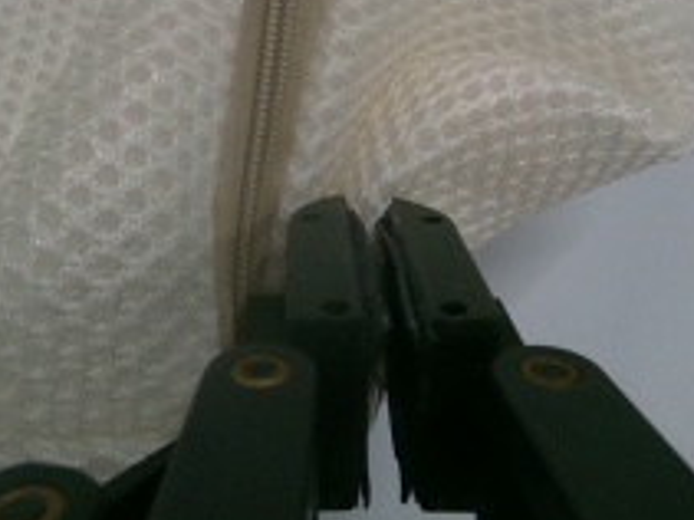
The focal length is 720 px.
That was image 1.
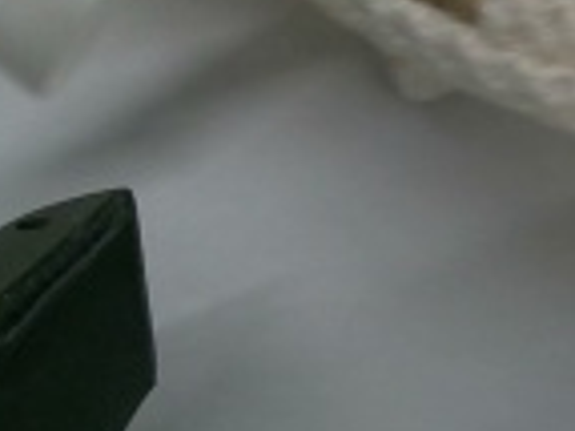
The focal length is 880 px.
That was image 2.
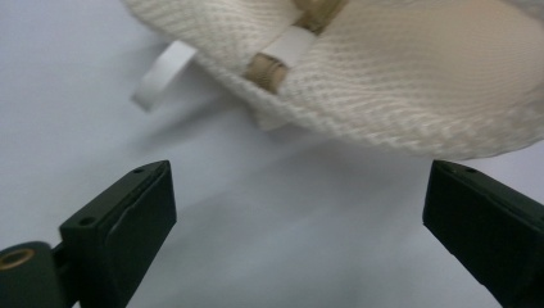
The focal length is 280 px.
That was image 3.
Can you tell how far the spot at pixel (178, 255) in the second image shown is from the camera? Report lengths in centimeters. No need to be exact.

14 centimeters

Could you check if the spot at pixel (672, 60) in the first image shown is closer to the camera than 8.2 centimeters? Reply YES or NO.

NO

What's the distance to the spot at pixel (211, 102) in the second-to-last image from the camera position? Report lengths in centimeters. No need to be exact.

15 centimeters

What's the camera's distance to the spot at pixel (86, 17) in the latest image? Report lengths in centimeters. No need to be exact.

16 centimeters

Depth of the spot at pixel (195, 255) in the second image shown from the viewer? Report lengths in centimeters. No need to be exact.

14 centimeters

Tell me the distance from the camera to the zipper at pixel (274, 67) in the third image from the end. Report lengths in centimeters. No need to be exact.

11 centimeters

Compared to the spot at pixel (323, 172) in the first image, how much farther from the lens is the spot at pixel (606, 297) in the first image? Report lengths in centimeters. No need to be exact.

6 centimeters

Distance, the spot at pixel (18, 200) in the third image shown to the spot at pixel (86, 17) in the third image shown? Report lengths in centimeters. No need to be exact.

11 centimeters

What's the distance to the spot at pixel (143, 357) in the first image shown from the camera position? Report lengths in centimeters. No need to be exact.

9 centimeters

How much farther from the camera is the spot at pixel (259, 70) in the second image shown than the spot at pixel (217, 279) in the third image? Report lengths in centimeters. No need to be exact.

2 centimeters

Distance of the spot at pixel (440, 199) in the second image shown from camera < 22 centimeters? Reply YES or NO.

YES

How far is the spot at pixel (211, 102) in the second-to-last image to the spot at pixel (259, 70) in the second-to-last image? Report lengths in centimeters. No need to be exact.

1 centimeter

